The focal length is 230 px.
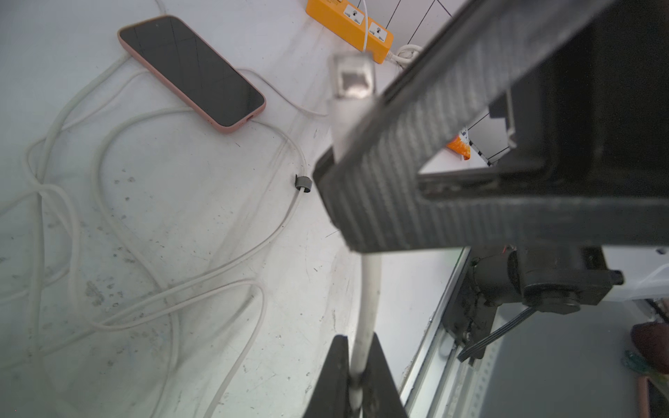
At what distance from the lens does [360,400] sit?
7.3cm

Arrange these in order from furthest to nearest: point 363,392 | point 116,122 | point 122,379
point 116,122, point 122,379, point 363,392

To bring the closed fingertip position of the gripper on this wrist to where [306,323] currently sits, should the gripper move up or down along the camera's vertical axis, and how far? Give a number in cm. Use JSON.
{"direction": "down", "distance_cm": 5.7}

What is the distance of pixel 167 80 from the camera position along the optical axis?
25.1 cm

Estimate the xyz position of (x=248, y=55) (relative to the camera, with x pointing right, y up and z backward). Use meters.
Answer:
(-0.132, 0.196, -0.317)

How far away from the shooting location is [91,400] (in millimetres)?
165

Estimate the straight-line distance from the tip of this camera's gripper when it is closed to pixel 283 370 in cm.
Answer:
16.3

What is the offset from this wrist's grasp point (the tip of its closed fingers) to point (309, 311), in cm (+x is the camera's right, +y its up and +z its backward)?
(-3.8, -4.9, -14.9)

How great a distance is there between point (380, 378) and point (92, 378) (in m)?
0.23

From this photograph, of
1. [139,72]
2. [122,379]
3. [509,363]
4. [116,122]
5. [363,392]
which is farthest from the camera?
[509,363]

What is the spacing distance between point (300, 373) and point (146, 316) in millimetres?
139

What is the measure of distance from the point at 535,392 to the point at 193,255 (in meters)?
0.47

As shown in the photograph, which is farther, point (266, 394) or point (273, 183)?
point (273, 183)

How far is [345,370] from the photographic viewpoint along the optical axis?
0.240 ft

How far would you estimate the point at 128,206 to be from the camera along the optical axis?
208 millimetres

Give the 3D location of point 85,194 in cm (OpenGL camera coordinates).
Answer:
(-22.2, 1.2, -19.9)

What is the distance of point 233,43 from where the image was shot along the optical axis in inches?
12.29

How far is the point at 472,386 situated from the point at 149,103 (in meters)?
0.48

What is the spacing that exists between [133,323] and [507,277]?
1.259 feet

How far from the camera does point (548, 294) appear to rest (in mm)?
244

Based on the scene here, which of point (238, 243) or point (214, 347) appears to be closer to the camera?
point (214, 347)

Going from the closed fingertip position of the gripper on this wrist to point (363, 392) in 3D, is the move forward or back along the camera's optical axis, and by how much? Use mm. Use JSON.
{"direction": "back", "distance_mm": 25}

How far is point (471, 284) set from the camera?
33.0 cm

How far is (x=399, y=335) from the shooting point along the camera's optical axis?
277 mm

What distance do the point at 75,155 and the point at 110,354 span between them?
0.16 m

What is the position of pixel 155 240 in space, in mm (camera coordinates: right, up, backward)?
(-170, -26, -209)

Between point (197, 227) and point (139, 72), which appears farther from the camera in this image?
point (139, 72)
